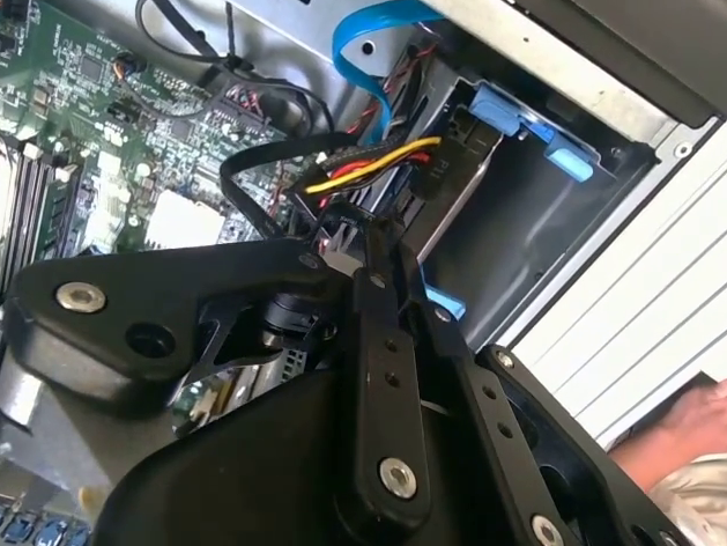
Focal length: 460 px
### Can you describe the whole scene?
A black mechanical gripper with metal screws fills the lower part of the view, reaching into an open computer case. Inside the case are a green circuit board on the left, black, yellow, red and blue cables in the middle, and a dark bay with blue plastic clips on the right. Outside the case there is a white ridged surface and part of a person at the right edge.

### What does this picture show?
A black robotic gripper reaches into an open computer case, near a bundle of cables and a green circuit board.

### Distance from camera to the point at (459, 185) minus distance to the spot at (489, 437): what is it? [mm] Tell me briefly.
90 mm farther.

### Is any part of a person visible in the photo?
Yes, part of a person's arm or hand shows at the right edge.

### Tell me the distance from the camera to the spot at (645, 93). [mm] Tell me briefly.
Looks like 132 mm.

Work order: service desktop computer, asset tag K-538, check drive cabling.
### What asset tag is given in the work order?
K-538

